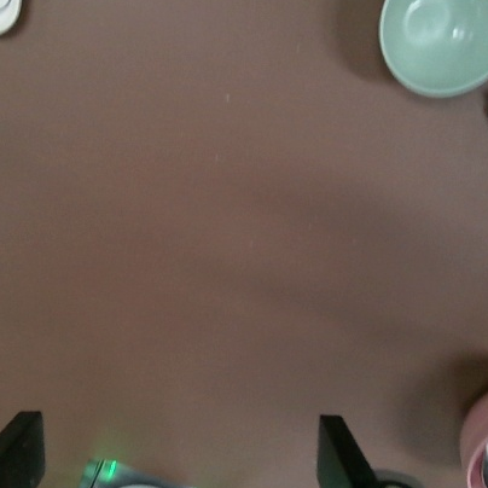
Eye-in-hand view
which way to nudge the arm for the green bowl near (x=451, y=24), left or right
Right
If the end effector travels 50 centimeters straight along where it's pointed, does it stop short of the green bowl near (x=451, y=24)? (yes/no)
No
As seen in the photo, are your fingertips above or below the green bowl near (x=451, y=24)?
Below
